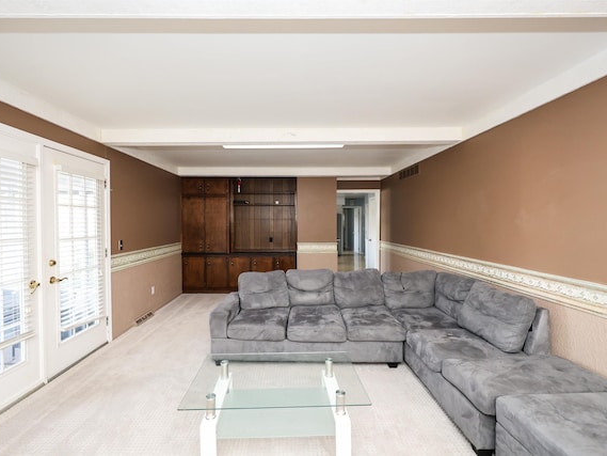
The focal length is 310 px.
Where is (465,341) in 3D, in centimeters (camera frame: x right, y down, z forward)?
(135, 95, 263)

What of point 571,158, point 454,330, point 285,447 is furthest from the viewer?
point 454,330

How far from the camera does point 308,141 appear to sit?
147 inches

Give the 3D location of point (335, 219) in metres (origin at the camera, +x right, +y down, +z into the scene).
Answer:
(0.65, -0.18, 6.44)

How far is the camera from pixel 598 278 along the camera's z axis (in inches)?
86.0

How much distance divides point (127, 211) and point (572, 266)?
4.77 m

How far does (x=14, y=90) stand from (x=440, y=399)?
4175 mm

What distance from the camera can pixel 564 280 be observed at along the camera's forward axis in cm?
244

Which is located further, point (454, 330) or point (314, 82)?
point (454, 330)

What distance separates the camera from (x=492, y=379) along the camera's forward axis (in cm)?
199

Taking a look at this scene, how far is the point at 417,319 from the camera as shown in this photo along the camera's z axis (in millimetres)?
3215

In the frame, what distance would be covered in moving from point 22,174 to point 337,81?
2.74m

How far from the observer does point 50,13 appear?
4.41 ft

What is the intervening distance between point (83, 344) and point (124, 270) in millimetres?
1051

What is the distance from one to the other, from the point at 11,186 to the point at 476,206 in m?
4.42

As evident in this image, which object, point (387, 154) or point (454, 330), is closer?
point (454, 330)

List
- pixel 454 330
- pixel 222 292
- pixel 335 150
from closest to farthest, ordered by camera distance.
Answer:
pixel 454 330
pixel 335 150
pixel 222 292

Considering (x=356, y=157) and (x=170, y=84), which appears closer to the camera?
(x=170, y=84)

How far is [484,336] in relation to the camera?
266cm

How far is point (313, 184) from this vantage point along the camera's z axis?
641 centimetres

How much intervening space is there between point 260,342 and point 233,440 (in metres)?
1.07

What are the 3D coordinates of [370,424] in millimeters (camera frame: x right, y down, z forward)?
(474, 1399, 2214)

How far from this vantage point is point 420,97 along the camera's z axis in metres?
2.82
